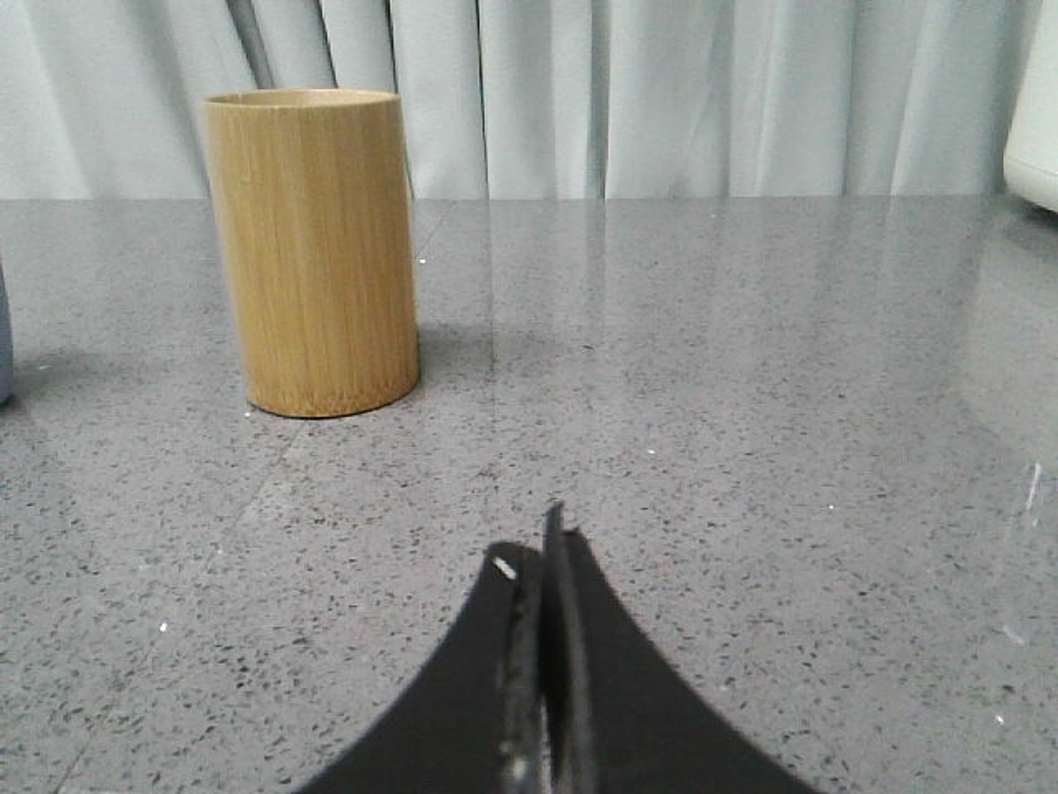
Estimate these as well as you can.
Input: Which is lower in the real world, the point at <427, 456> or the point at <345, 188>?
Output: The point at <427, 456>
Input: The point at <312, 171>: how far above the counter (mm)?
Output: 107 mm
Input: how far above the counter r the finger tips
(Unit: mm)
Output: 86 mm
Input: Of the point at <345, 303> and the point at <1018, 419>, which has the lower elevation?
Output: The point at <1018, 419>
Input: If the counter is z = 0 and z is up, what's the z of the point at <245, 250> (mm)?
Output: 76 mm
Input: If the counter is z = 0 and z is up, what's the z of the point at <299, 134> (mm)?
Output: 121 mm
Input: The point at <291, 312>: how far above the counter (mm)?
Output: 51 mm
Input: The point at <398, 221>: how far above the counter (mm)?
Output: 81 mm
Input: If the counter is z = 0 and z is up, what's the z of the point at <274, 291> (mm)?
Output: 59 mm
